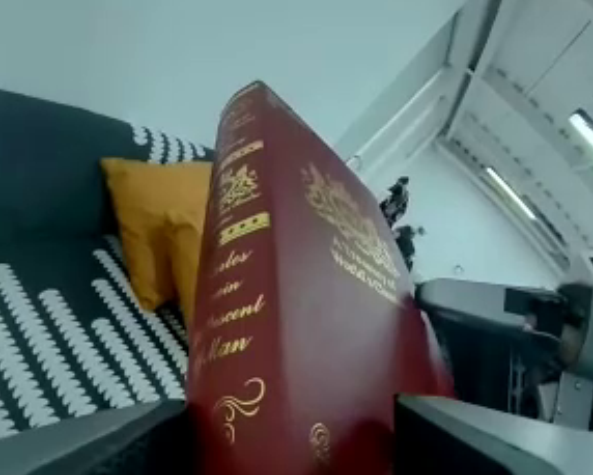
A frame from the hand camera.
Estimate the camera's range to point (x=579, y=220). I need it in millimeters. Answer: Estimated at 3779 mm.
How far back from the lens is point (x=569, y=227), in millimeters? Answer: It's about 4059 mm away.
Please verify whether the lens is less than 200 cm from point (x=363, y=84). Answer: Yes.
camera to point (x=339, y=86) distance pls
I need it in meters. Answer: Approximately 1.447 m.
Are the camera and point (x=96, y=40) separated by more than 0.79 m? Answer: No.
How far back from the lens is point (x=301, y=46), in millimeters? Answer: The camera is 1036 mm from point (x=301, y=46).
